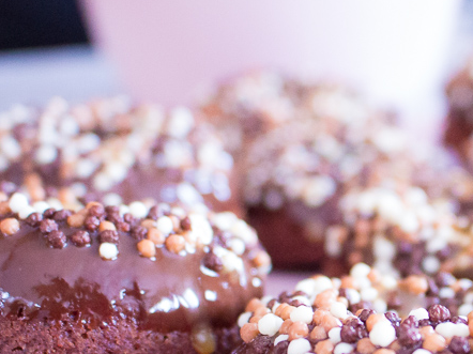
Which one is more in the foreground, the chocolate glaze @ (79, 281) or the pink container @ (278, 12)? Use a full sentence.
Answer: Looking at the chocolate glaze @ (79, 281) and the pink container @ (278, 12), the camera sits closer to the chocolate glaze.
How much distance lies between the chocolate glaze @ (79, 281) and the pink container @ (278, 12), point to point? Use a full sentence.
Answer: Taking depth into account, the chocolate glaze @ (79, 281) and the pink container @ (278, 12) are 183 mm apart.
